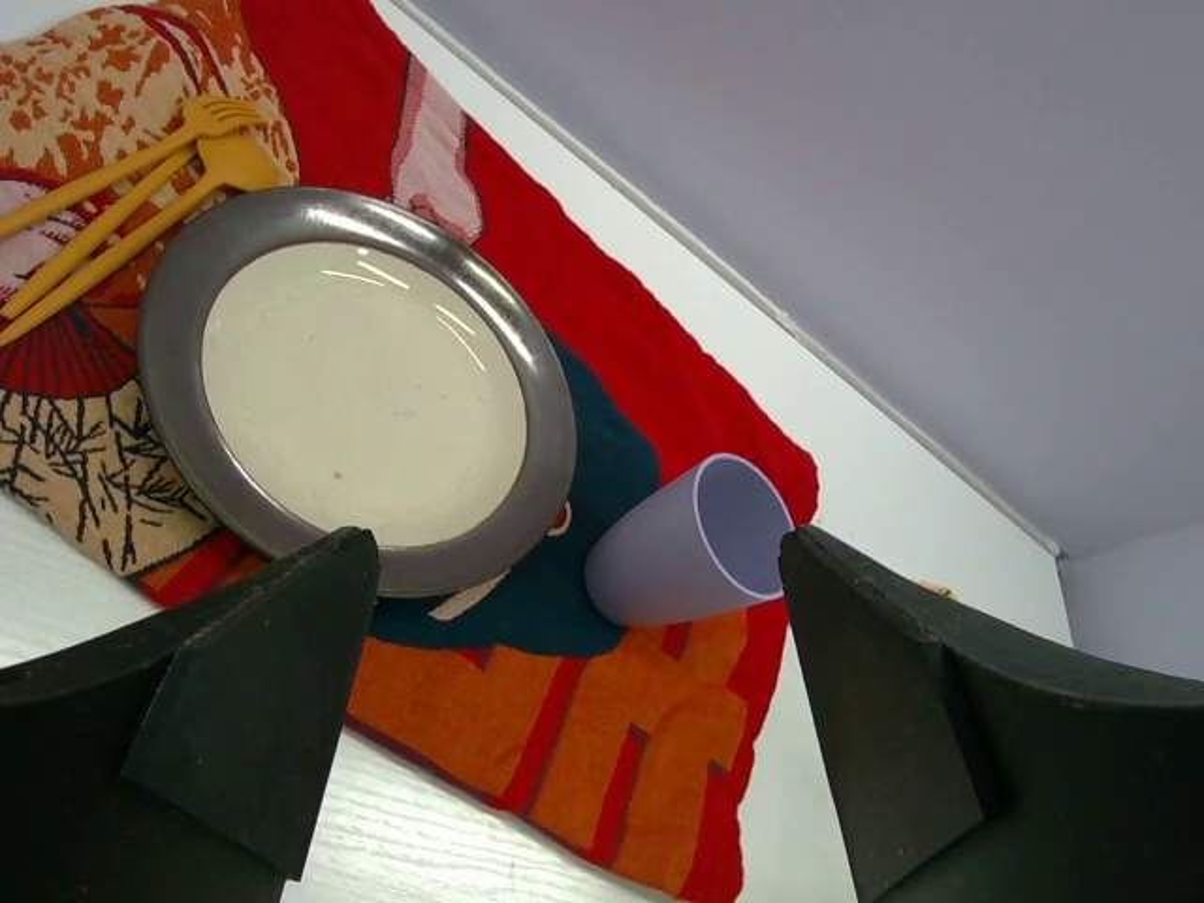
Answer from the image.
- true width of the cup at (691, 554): 6.8 centimetres
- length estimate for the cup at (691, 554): 11.7 centimetres
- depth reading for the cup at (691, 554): 35.3 centimetres
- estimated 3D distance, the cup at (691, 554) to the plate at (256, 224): 26.1 centimetres
